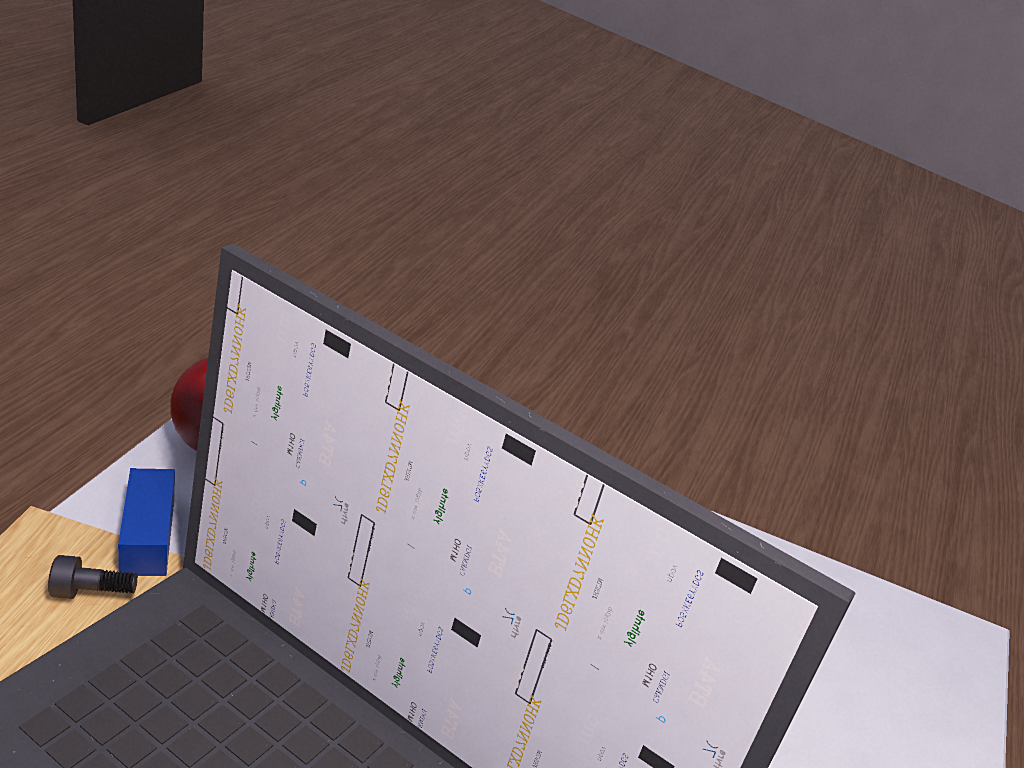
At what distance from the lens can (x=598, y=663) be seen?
0.471 meters

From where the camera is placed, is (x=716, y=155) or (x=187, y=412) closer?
(x=187, y=412)

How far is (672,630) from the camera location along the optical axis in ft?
1.458

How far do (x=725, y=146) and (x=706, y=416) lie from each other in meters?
1.448

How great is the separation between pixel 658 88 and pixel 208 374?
320.3 centimetres

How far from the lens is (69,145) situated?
2451 mm

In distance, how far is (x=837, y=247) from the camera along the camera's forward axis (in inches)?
108.45

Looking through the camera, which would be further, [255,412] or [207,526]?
[207,526]

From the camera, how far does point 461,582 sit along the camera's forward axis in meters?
0.503

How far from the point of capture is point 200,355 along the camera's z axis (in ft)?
6.170

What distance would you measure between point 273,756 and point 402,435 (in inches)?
6.73

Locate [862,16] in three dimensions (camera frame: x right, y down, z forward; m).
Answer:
(1.067, -1.119, 3.366)

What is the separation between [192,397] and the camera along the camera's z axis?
2.240 ft

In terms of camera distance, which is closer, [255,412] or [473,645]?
[473,645]

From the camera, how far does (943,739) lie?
2.077ft

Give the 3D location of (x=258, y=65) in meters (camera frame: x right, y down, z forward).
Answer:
(-0.705, -0.886, 3.076)

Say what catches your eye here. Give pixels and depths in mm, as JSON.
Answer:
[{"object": "bolt", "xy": [80, 577], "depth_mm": 595}]

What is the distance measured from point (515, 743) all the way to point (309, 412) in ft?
0.599
